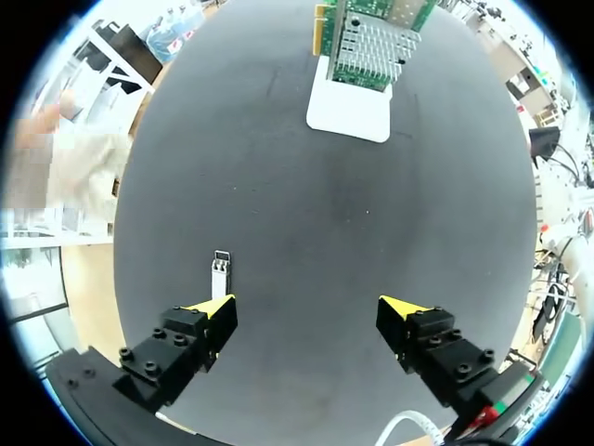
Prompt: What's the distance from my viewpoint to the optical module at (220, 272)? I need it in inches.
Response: Looks like 6.1 inches.

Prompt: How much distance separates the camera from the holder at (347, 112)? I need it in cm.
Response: It's roughly 16.2 centimeters from the lens.

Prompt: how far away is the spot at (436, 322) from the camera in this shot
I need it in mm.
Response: Its depth is about 61 millimeters.

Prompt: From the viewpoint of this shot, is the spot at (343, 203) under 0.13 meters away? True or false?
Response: False

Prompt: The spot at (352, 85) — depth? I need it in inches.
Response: Depth: 5.1 inches.

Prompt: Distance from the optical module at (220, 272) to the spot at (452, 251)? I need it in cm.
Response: About 23.1 centimeters.

